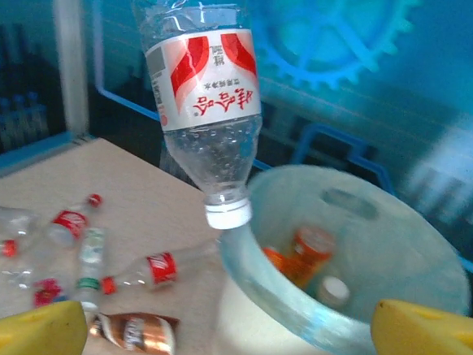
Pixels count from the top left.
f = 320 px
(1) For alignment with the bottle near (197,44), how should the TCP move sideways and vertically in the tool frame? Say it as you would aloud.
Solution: two centimetres left and seven centimetres up
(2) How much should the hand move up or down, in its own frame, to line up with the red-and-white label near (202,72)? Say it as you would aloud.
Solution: six centimetres up
